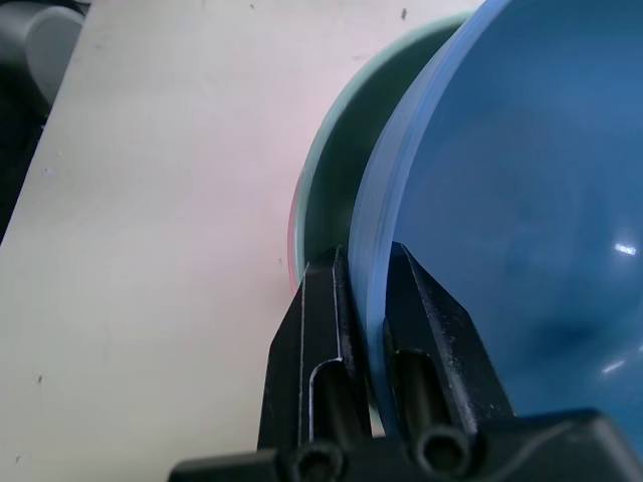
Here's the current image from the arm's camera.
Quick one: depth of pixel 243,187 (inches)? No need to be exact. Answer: 7in or so.
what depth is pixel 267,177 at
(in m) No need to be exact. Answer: Depth: 0.18m.
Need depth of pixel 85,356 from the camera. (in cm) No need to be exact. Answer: Roughly 15cm from the viewpoint.
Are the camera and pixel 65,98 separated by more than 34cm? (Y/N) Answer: N
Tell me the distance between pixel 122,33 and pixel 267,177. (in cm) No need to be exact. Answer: Best guess: 10cm.
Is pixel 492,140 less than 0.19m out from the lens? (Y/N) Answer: Y
